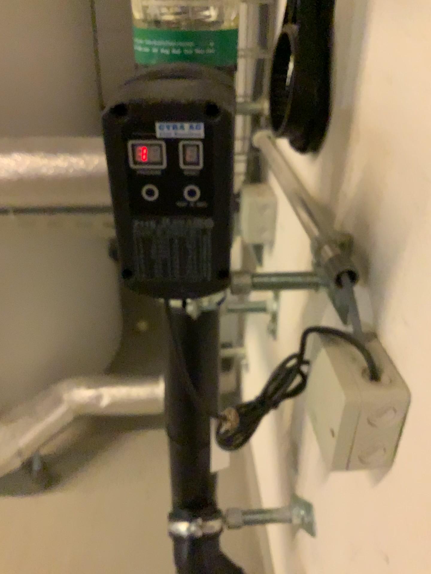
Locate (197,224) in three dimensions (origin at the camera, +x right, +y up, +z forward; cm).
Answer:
(-1, 3, 29)

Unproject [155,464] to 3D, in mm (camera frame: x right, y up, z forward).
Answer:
(-152, -469, 1252)

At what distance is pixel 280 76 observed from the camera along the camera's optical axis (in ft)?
2.05

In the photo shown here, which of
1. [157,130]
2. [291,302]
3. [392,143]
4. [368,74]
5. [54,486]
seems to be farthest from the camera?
[54,486]

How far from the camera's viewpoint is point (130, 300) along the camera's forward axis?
5.37 ft

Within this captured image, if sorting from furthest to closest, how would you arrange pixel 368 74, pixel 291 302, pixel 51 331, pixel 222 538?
pixel 51 331 > pixel 222 538 > pixel 291 302 > pixel 368 74

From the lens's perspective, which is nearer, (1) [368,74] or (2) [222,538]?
(1) [368,74]

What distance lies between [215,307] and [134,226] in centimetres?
24

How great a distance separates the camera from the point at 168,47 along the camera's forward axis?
1.17 ft

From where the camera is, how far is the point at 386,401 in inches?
13.7

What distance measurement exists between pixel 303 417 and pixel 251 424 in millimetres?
213

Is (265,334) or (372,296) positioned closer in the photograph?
(372,296)

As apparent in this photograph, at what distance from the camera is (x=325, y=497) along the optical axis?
550 millimetres

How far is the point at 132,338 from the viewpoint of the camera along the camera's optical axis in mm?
1746

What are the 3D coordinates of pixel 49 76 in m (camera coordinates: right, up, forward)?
(-0.36, 0.45, 1.07)

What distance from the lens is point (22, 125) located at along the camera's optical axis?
1.03m

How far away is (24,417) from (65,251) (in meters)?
0.41

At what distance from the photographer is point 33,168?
74 cm

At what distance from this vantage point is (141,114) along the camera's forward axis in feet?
0.89

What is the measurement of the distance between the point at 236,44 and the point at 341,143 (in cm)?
15

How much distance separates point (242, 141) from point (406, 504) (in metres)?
0.58

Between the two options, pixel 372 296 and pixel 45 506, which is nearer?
pixel 372 296

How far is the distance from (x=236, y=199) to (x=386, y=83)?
16 centimetres
